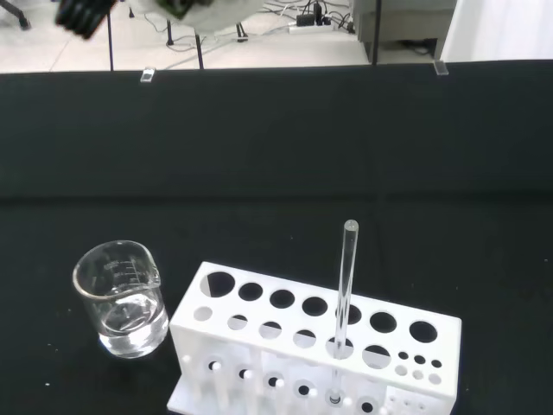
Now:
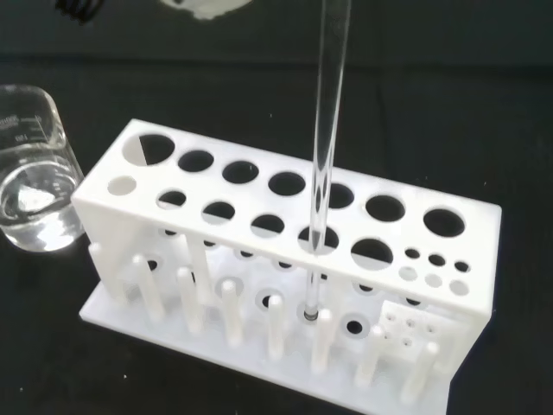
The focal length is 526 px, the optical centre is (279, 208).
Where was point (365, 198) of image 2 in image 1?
[369, 315]
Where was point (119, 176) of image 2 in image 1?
[200, 307]
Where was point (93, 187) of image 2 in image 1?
[183, 315]
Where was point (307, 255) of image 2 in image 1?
[333, 359]
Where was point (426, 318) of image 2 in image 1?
[418, 398]
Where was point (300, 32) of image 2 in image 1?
[309, 167]
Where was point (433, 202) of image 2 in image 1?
[415, 317]
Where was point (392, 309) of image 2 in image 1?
[393, 393]
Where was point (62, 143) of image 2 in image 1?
[158, 282]
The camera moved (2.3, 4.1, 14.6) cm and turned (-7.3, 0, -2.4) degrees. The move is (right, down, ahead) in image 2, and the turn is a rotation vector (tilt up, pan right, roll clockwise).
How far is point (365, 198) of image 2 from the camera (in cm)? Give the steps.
In image 1: (369, 315)
Lens distortion: small
Corrected for the turn = (369, 315) rotated by (7.3, 0, 2.4) degrees = (364, 250)
Shift in y = 250 − 198 = 52 px
Pixels from centre = 250 − 208 = 42 px
Depth = (focal length × move down − pixels from centre × move ahead) ÷ shift = (526 × 4.1 − 42 × 14.6) ÷ 52 = (2156.6 − 613.2) ÷ 52 = 1543.4 ÷ 52 = 29.7 cm
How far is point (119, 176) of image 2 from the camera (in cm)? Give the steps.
In image 1: (200, 307)
Lens distortion: small
Corrected for the turn = (200, 307) rotated by (7.3, 0, 2.4) degrees = (199, 236)
Shift in x = 199 − 119 = 80 px
Pixels from centre = 199 − 279 = -80 px
Depth = (focal length × move right − pixels from centre × move ahead) ÷ shift = (526 × 2.3 − (-80) × 14.6) ÷ 80 = (1209.8 − (-1168)) ÷ 80 = 2377.8 ÷ 80 = 29.7 cm
